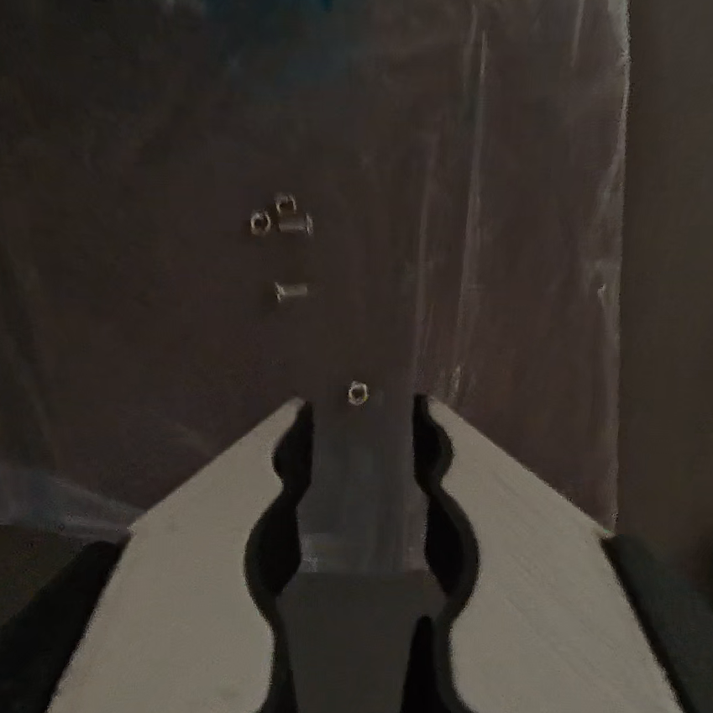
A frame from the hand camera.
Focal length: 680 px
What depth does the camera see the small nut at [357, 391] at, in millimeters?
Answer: The distance between the lens and the small nut at [357, 391] is 178 mm.
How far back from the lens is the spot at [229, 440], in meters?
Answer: The spot at [229, 440] is at a depth of 0.176 m.
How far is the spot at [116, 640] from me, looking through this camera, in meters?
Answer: From the viewpoint of this photo, the spot at [116, 640] is 0.075 m away.
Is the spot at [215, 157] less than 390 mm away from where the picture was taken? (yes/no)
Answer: Yes.
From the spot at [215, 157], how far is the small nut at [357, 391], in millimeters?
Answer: The vector from the spot at [215, 157] to the small nut at [357, 391] has a length of 68 mm.
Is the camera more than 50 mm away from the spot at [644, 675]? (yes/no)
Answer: Yes.
